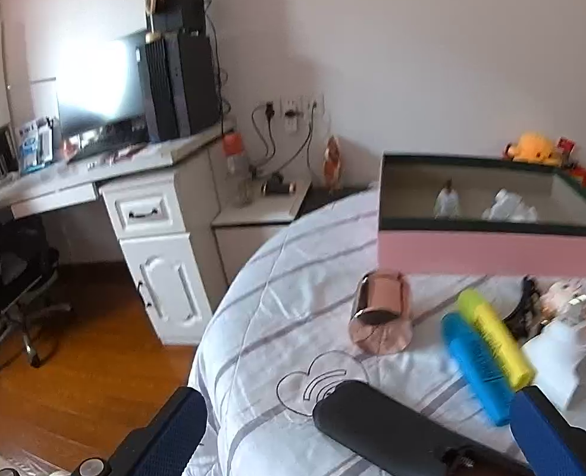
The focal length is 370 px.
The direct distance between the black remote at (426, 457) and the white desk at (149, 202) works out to 41.8 inches.
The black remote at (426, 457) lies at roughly 6.1 inches from the camera.
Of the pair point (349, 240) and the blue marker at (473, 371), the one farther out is point (349, 240).
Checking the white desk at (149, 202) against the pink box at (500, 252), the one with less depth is the pink box.
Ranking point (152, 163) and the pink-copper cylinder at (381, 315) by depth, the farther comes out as point (152, 163).
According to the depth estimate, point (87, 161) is 49.8 inches from the camera.
